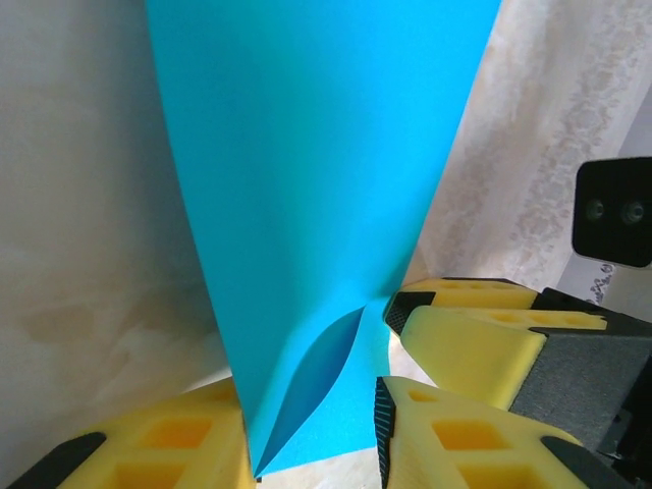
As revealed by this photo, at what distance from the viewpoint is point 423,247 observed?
163mm

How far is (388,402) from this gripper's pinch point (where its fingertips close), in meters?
0.017

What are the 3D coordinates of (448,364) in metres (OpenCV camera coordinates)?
(0.040, 0.036, 0.124)

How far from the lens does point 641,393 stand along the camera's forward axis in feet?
0.415

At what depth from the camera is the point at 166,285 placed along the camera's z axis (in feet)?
0.255

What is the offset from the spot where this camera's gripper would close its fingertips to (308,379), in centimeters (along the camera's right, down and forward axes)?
(-0.4, 0.0, 0.9)

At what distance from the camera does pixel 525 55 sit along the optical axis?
0.550 feet

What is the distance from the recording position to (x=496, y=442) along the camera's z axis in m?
0.067

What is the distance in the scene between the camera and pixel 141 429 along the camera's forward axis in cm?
6.6

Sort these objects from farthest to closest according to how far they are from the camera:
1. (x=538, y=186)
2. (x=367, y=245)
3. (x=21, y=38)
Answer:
(x=538, y=186) > (x=367, y=245) > (x=21, y=38)

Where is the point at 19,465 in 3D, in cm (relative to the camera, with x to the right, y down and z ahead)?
(-5.2, 3.8, 6.9)

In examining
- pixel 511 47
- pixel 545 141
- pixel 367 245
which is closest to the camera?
pixel 367 245

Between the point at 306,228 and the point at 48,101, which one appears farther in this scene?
the point at 306,228

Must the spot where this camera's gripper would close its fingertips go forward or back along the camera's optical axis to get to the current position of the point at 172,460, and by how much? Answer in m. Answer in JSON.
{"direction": "back", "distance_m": 0.035}

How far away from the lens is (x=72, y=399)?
0.072 metres

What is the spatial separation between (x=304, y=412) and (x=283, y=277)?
0.039 metres

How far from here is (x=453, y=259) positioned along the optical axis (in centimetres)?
19.6

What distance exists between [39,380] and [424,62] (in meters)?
0.104

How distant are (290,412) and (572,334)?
0.268ft

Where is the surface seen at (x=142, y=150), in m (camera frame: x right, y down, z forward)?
(-0.029, -0.016, 0.064)

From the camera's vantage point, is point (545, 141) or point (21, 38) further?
point (545, 141)

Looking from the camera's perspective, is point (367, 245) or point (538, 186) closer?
point (367, 245)

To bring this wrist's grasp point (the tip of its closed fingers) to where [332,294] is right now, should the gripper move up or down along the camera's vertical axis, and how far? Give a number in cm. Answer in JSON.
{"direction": "up", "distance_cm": 2.2}

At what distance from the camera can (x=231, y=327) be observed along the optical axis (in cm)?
7.9

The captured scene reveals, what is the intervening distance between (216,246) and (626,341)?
0.385 ft

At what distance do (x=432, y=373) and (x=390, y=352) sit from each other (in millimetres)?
53

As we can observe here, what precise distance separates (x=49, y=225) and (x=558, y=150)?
30.4 cm
